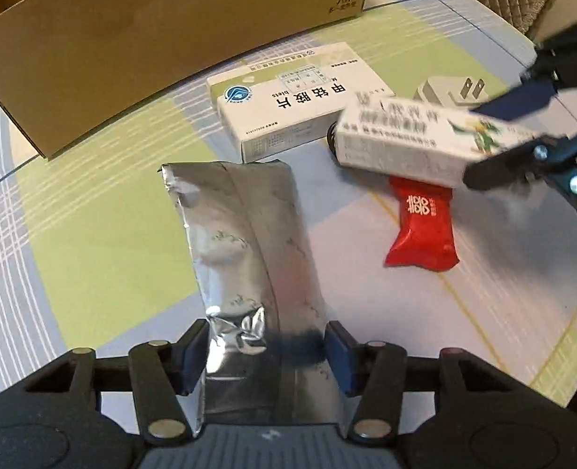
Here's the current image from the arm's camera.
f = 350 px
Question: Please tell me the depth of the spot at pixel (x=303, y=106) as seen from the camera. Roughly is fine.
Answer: 22 centimeters

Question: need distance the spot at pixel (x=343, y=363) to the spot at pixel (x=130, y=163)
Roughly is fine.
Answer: 20 centimeters

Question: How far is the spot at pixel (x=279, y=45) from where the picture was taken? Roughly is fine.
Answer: 28 centimeters

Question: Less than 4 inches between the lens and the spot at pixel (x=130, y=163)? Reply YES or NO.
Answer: NO

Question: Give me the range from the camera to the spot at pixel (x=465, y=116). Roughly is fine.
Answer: 17 centimeters

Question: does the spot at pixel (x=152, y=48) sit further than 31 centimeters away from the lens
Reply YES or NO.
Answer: NO

